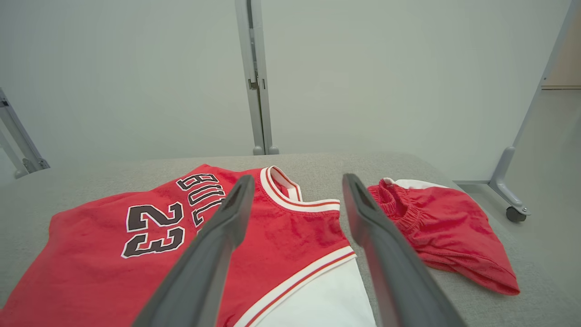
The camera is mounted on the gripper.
The camera sees point [219, 32] at a depth of 0.730 meters.
The straight-line distance between point [219, 32] and point [465, 45] is 0.817 meters.
As for point [110, 19] and point [379, 236], the farther away is point [110, 19].
Of point [300, 24] and point [252, 137], the one farther from the camera is point [252, 137].
The actual distance between point [300, 24] and point [110, 19] is close to 0.629 meters.
Relative to the camera, point [521, 26] sits at a depth of 0.668 meters.
The estimated distance from point [252, 137] to point [379, 236] is 0.863 meters.
In this image, the depth of point [465, 45] is roughly 0.712 meters.
